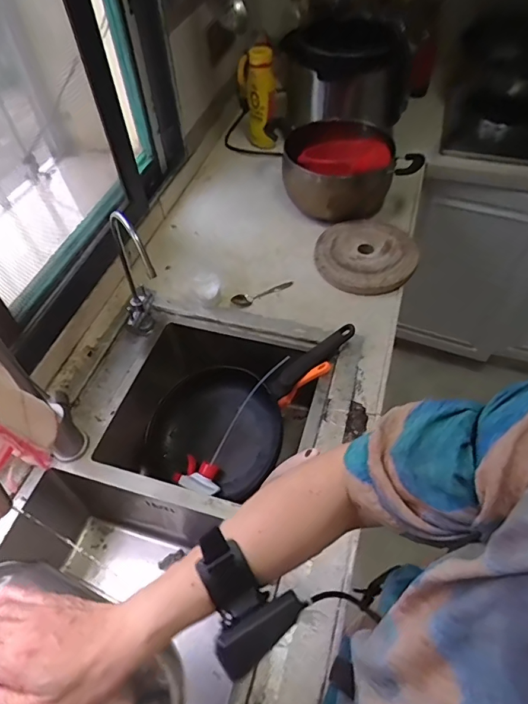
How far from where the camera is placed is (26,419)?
44.1 centimetres

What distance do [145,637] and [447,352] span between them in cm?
178.5

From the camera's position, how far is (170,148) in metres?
1.183

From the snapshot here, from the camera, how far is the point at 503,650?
23.4 centimetres

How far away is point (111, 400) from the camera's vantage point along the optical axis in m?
0.797

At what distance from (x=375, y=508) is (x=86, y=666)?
22.9 centimetres

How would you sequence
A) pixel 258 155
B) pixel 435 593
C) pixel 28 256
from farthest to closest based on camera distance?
pixel 258 155
pixel 28 256
pixel 435 593

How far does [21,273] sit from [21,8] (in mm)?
581

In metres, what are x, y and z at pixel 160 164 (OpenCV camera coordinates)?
(-0.252, -0.455, 1.131)

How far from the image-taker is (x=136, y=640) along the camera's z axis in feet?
1.067

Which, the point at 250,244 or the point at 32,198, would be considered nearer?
the point at 250,244

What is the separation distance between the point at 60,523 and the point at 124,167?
687mm

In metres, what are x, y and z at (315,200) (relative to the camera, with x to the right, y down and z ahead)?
(0.120, -0.356, 1.090)

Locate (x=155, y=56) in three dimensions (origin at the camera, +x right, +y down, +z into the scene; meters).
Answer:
(-0.235, -0.642, 1.009)

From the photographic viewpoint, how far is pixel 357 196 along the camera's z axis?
1050mm

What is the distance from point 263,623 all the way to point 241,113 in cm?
135.7

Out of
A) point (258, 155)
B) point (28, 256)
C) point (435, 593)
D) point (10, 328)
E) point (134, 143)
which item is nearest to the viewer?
point (435, 593)

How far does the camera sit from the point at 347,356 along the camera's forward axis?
0.837 m

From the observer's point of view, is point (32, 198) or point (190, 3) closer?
point (190, 3)

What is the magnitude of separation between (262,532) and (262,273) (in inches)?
27.08

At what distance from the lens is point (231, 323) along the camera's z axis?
0.896m

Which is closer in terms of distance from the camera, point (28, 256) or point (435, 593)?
point (435, 593)

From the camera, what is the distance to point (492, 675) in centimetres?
24.0
